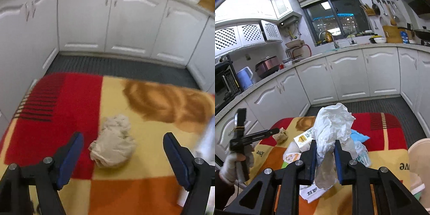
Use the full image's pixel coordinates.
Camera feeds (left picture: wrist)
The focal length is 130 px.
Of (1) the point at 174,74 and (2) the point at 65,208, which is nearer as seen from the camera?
(2) the point at 65,208

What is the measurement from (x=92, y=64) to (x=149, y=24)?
62.9cm

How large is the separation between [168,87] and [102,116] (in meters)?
0.15

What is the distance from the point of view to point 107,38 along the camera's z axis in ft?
3.56

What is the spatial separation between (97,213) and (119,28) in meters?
1.20

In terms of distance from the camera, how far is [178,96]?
0.23m

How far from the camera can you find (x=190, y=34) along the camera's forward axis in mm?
949

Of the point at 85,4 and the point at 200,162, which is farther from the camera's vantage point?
the point at 85,4

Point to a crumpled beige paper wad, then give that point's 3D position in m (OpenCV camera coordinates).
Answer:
(112, 143), at (0.005, 0.036, 0.131)

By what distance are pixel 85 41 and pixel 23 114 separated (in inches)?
43.96

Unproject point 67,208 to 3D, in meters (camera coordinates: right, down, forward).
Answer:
(-0.049, 0.112, 0.111)

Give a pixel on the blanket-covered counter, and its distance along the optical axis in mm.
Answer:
(142, 203), 119 mm

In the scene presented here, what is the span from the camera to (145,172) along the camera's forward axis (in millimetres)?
145

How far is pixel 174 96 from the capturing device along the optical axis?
23.2 cm

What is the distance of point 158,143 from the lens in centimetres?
17.1

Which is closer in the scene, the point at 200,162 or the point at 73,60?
the point at 200,162

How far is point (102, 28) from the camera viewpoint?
100.3 centimetres

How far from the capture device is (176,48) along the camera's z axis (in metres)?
1.10

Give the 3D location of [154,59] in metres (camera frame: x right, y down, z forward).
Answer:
(0.471, -0.494, 1.228)
